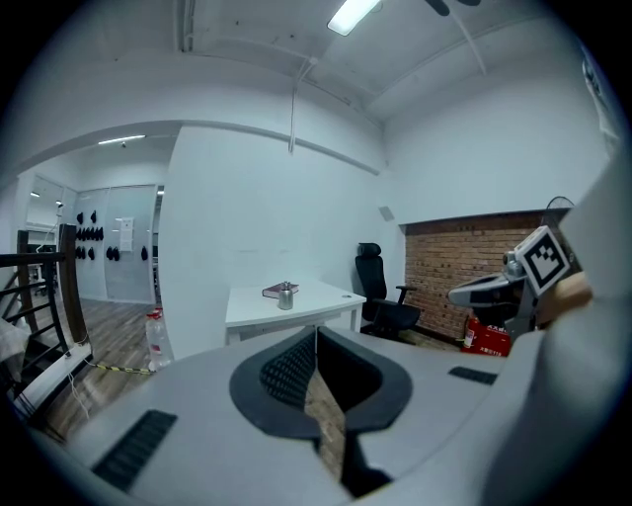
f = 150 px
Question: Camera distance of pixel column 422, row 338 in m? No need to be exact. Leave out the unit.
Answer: 1.5

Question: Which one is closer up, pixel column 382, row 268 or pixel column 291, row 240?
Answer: pixel column 291, row 240

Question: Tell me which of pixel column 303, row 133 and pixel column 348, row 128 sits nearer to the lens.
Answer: pixel column 303, row 133

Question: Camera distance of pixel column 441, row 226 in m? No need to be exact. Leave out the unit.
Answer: 1.5

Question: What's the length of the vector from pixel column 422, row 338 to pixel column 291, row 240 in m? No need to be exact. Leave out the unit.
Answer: 2.0

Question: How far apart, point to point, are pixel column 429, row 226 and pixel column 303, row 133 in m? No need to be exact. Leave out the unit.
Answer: 1.8

